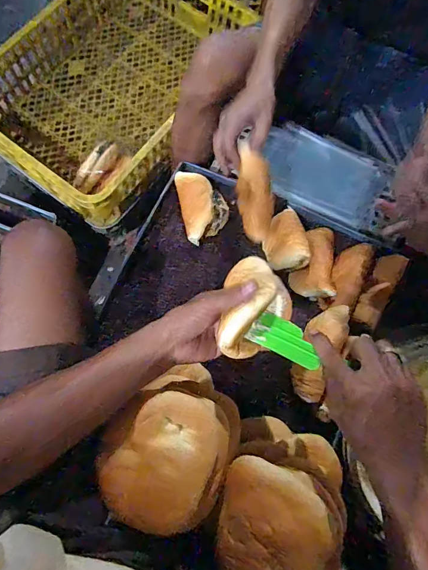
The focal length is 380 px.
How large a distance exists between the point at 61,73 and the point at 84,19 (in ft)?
0.491

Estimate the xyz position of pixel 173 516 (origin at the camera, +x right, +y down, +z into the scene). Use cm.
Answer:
(-4.5, 24.8, 41.6)

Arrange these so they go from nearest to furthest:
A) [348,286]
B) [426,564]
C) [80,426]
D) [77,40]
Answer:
[426,564] → [80,426] → [348,286] → [77,40]

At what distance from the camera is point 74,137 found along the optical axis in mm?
896

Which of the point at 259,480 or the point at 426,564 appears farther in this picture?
the point at 259,480

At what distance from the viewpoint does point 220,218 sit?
71.3 cm

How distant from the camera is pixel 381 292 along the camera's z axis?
662mm

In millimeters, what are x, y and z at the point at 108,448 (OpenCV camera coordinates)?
(-120, 184, 429)

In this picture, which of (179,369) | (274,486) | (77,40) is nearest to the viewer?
(274,486)

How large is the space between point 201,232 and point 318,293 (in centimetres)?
22.6

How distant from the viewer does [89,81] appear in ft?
3.099

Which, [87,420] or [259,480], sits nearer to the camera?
[87,420]

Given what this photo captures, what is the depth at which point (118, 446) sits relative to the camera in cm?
43.2

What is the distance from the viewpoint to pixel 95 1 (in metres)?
0.922

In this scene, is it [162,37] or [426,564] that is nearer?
[426,564]

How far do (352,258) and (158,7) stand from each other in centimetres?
84.9

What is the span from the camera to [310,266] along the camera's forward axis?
0.662 m

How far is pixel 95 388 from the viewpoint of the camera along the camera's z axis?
16.50 inches

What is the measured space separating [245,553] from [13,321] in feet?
1.261

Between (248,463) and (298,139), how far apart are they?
61.7 cm

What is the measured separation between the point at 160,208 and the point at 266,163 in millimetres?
227

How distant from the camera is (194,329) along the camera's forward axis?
440 mm

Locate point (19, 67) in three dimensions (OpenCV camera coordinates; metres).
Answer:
(-0.458, -0.514, 0.850)
